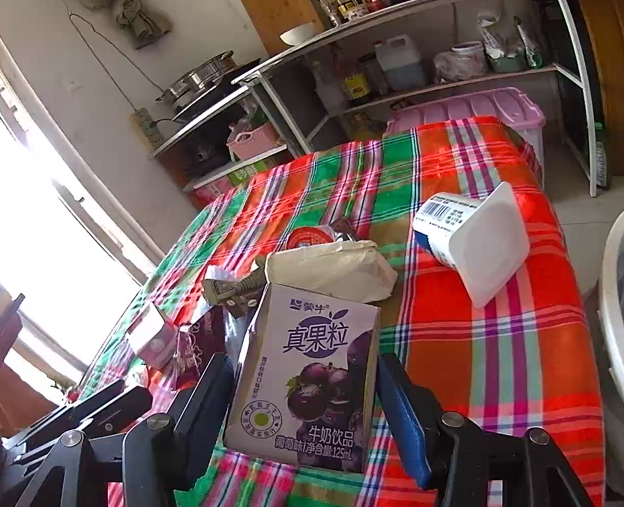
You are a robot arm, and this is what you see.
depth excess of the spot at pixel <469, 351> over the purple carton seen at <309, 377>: 2.1 inches
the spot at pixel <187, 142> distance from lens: 53.7 inches
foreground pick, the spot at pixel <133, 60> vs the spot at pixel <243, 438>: the spot at pixel <243, 438>
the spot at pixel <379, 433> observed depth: 5.9 inches
